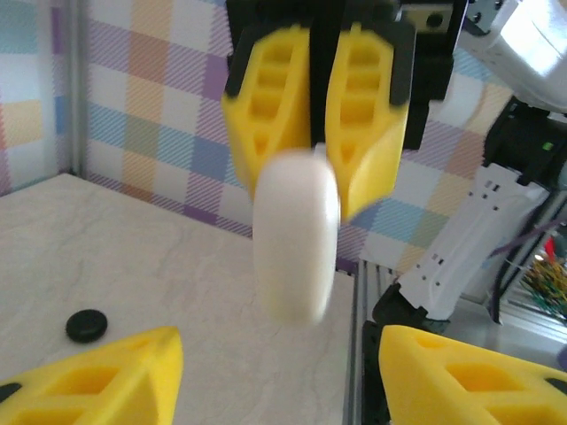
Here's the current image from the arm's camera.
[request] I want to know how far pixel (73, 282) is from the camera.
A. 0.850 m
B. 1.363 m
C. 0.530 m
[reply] C
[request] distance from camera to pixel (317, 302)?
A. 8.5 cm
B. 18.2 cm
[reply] A
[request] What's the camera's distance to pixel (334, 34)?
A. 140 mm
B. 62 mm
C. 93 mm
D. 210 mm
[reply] A
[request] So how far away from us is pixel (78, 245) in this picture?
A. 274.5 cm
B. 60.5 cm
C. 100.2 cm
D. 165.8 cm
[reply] B
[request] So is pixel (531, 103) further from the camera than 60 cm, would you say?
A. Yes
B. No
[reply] B
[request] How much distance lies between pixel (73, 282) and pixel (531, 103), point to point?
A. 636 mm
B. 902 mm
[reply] A
